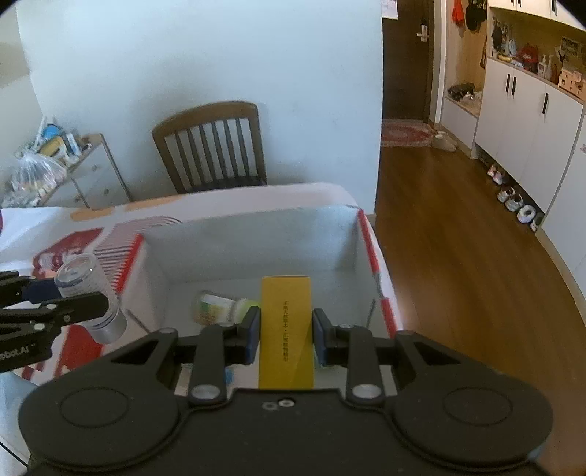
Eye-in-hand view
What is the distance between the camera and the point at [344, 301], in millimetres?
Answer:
338 millimetres
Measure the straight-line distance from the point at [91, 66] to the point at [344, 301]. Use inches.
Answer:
53.2 inches
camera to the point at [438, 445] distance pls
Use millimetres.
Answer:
36 millimetres
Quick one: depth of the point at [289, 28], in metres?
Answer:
0.766 metres
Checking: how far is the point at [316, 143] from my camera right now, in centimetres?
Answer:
114.4 centimetres
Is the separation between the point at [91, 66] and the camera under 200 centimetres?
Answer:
yes
